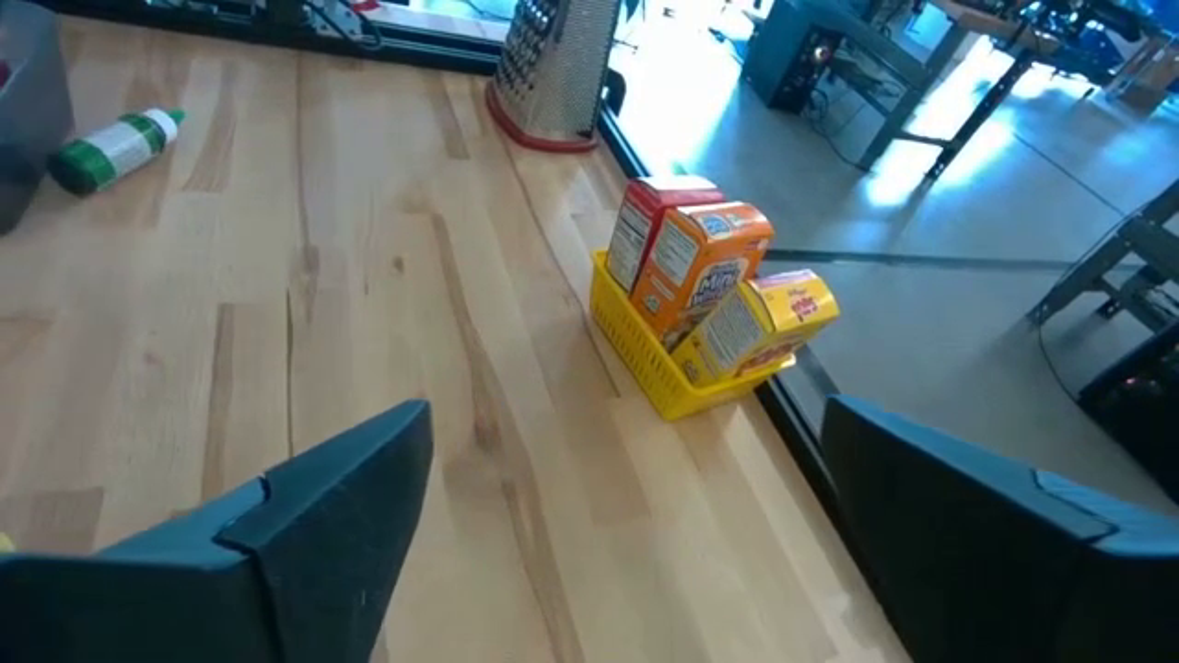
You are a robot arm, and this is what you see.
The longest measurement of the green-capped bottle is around 11.6 cm.
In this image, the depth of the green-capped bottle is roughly 45.0 cm.
